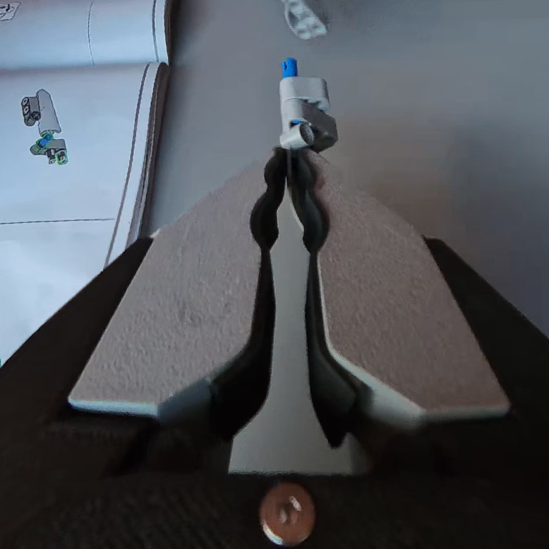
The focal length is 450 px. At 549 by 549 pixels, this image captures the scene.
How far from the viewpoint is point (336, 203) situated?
10.4cm

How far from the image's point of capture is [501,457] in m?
0.063

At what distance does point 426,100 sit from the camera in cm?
20.4

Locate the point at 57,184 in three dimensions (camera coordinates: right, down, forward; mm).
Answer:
(-94, -41, 198)

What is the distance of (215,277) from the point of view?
0.289 feet

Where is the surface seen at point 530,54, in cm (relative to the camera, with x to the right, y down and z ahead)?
(12.9, -11.1, 20.7)

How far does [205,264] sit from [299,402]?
90 millimetres

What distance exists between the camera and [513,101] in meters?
0.198

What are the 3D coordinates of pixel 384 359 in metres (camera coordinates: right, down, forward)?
(0.017, 0.012, 0.074)

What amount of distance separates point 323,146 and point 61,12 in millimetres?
180

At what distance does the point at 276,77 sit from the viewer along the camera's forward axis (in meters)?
0.218

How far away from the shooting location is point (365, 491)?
0.056 meters

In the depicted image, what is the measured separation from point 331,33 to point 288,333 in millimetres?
161

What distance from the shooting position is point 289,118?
0.431 ft

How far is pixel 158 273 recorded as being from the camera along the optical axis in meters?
0.089

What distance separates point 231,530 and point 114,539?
0.48 inches
